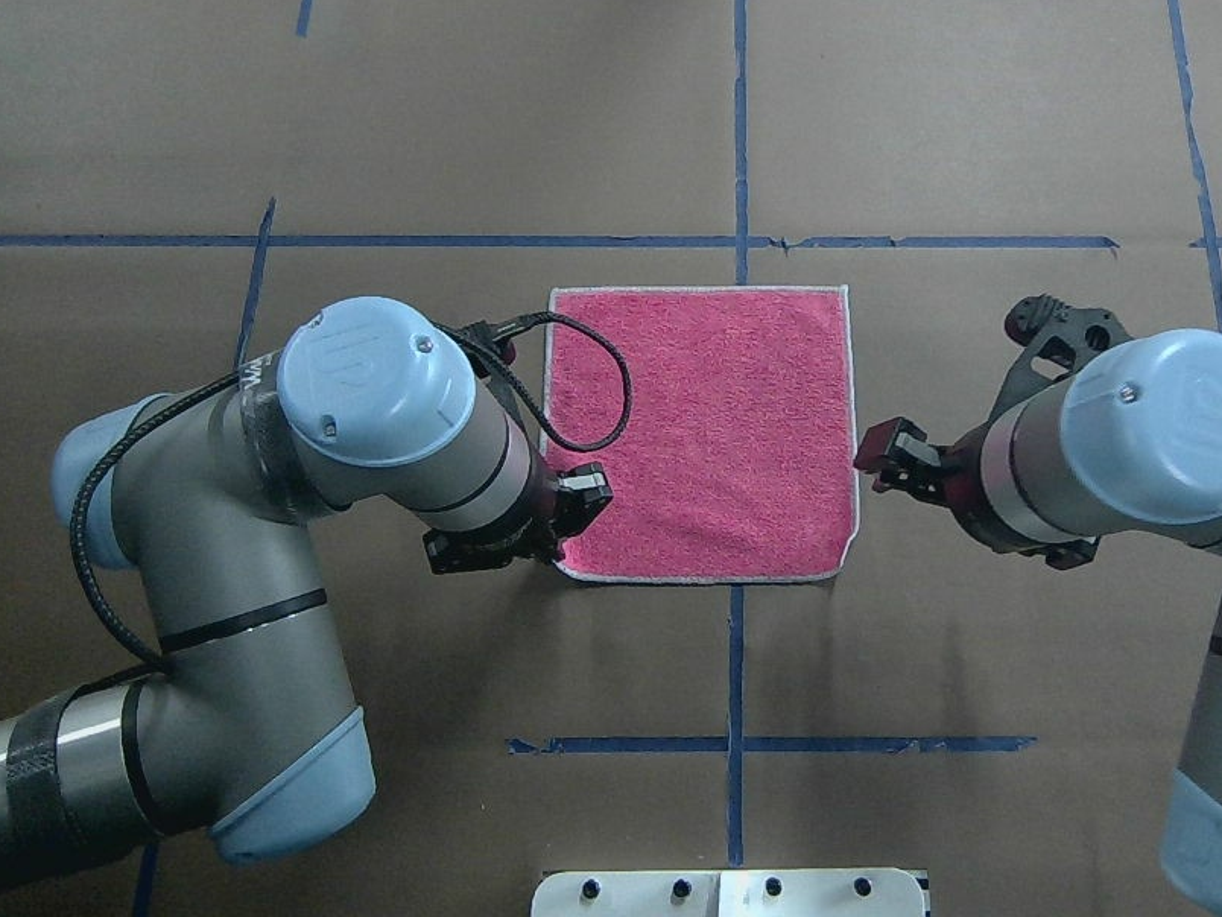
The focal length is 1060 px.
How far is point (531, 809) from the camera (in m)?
0.739
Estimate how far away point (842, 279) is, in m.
0.888
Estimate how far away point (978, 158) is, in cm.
93.0
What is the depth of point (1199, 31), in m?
0.976
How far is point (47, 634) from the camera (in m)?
0.775
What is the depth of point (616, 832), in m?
0.735
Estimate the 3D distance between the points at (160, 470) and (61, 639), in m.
0.402
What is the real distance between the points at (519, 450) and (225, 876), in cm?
39.7
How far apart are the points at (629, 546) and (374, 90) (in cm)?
47.4
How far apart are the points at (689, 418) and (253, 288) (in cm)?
37.6
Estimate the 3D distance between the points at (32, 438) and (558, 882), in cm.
53.3
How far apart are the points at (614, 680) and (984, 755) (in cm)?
26.9
